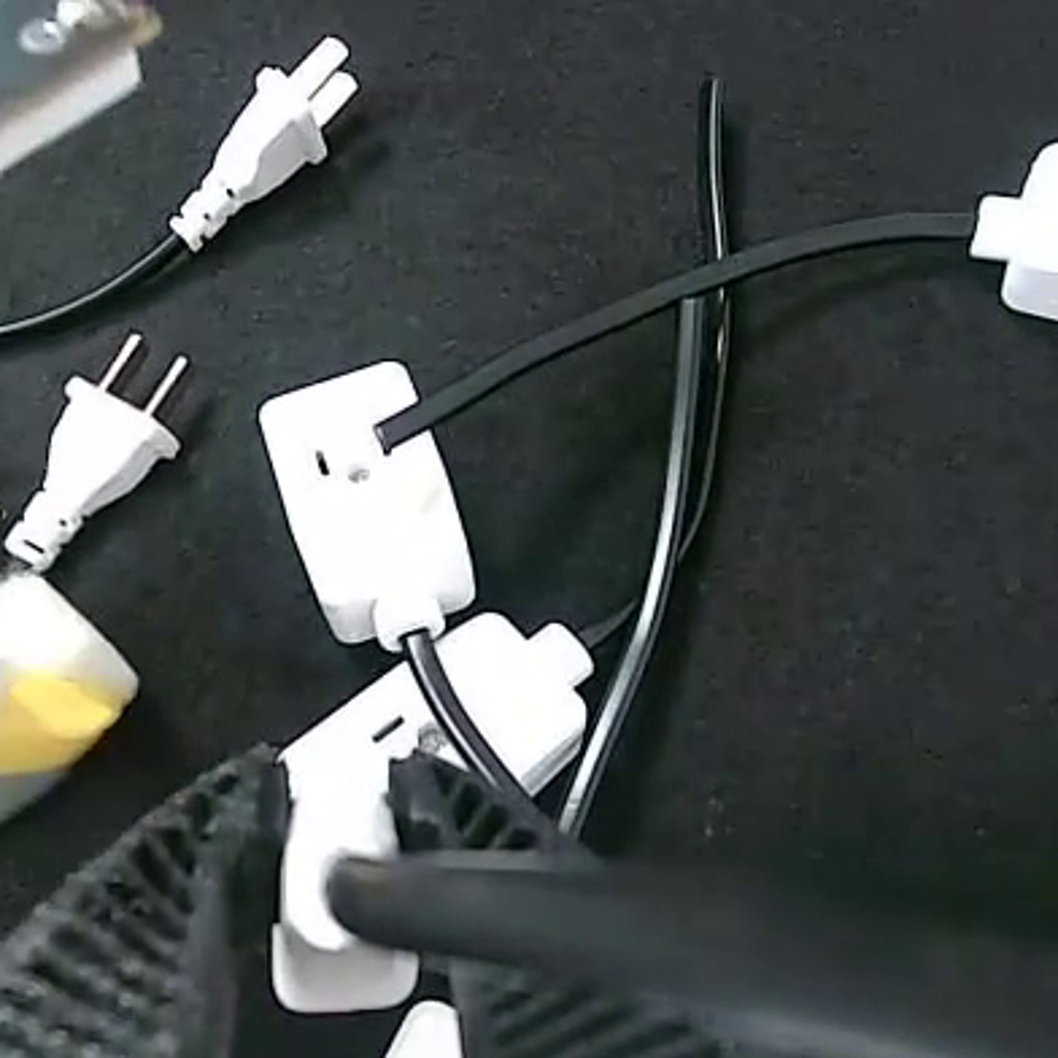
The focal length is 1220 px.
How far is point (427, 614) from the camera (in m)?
0.211
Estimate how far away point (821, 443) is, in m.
0.234
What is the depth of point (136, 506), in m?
0.253
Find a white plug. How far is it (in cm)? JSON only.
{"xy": [276, 136], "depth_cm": 26.0}
